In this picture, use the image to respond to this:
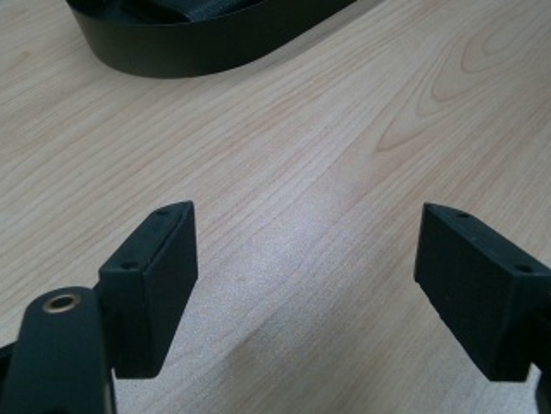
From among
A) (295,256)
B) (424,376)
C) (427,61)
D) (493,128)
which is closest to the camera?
(424,376)

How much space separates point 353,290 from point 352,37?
0.529 feet

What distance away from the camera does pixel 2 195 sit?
16.7cm

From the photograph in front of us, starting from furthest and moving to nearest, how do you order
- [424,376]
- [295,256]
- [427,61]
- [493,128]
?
[427,61], [493,128], [295,256], [424,376]

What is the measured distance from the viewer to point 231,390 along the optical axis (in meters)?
0.114

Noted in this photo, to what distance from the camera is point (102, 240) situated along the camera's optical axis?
14.9 cm

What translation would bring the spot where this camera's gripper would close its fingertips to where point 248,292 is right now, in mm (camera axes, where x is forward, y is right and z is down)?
(19, -18, 23)

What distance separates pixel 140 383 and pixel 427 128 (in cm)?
15.7

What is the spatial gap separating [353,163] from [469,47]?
11.0 cm

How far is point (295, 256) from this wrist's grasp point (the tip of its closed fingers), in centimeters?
2.8

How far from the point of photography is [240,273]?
13.7cm

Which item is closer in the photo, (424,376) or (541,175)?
(424,376)

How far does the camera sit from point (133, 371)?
7.1 cm

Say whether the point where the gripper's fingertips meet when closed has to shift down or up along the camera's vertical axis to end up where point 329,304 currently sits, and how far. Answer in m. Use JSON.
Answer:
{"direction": "down", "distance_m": 0.026}

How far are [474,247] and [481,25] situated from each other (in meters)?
0.203

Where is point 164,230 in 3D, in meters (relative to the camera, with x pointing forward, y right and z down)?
(0.081, -0.024, 0.005)

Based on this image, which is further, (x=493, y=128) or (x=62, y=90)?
(x=62, y=90)

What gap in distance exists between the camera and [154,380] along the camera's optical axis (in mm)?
117

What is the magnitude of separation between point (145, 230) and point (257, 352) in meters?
0.061

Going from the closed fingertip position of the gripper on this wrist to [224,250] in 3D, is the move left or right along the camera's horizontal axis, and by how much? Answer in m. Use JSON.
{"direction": "left", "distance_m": 0.028}

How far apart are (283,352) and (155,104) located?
145 millimetres

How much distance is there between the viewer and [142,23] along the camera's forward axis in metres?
0.243

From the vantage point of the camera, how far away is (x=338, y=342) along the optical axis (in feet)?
0.394

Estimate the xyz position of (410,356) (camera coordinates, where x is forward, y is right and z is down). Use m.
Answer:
(0.116, 0.042, 0.046)

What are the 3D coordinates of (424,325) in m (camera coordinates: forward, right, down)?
(0.121, 0.048, 0.038)

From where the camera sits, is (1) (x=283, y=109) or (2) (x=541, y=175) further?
(1) (x=283, y=109)

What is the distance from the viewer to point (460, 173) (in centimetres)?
15.7
